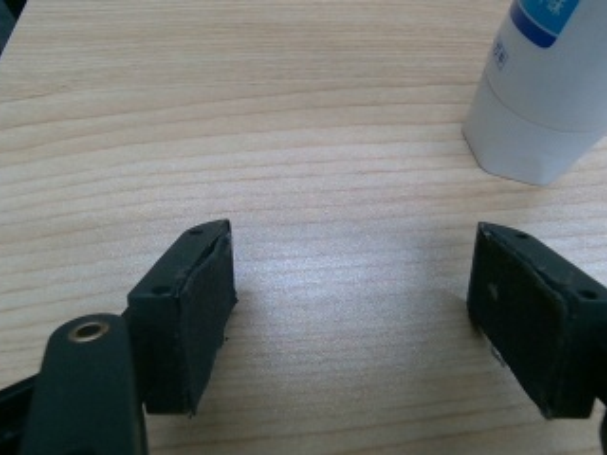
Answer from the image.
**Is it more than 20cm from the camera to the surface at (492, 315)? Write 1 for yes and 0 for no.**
0

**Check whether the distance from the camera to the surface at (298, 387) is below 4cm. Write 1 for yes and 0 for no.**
0

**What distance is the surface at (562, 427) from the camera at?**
Approximately 8.8cm.

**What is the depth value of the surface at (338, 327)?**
I'd say 10.5cm.

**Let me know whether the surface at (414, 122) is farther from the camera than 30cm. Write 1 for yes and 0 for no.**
0

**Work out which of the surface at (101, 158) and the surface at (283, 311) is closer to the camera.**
the surface at (283, 311)

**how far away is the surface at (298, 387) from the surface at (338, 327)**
Looks like 1.8cm.

